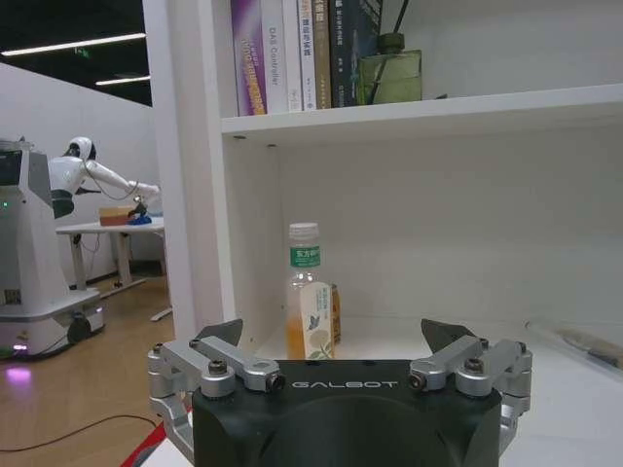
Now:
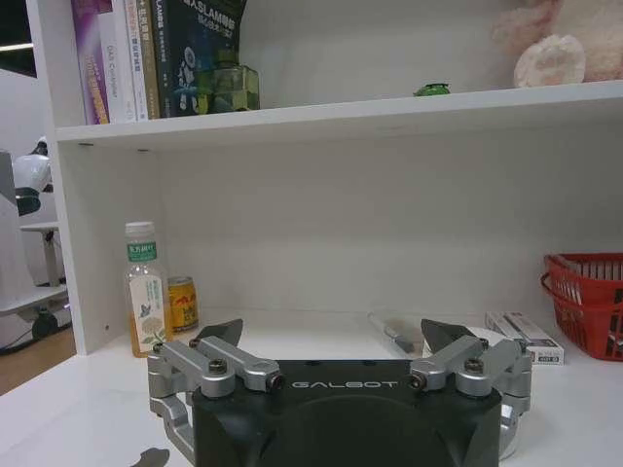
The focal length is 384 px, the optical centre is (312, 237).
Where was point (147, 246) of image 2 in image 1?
[315, 251]
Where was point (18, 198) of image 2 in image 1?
[53, 201]
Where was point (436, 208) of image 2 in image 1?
[602, 208]
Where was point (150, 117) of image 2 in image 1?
[319, 106]
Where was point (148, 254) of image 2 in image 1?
[315, 259]
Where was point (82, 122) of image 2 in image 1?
[234, 113]
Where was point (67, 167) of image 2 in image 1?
[227, 162]
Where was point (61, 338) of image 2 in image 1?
[95, 342]
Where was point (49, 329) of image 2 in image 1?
[83, 333]
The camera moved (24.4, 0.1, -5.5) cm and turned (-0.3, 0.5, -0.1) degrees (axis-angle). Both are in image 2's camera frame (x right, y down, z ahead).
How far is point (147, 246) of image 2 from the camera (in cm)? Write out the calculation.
Same point in image 1: (315, 251)
Lens distortion: small
With the camera's turn undone = (315, 251) rotated by (0.3, -0.5, 0.1) degrees = (312, 249)
Shift in x = 312 - 147 = 165 px
Pixels from centre = 312 - 312 = 0 px
Depth = (focal length * move right - pixels from centre * move ahead) / shift = (384 * 24.4 - 0 * (-5.5)) / 165 = (9369.6 - 0) / 165 = 9369.6 / 165 = 56.8 cm
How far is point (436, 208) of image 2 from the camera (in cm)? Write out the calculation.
Same point in image 1: (602, 208)
Lens distortion: small
With the camera's turn undone = (602, 208) rotated by (0.3, -0.5, 0.1) degrees = (597, 207)
Shift in x = 597 - 436 = 161 px
Pixels from centre = 597 - 312 = 285 px
Depth = (focal length * move right - pixels from centre * move ahead) / shift = (384 * 24.4 - 285 * (-5.5)) / 161 = (9369.6 - (-1567.5)) / 161 = 10937.1 / 161 = 67.9 cm
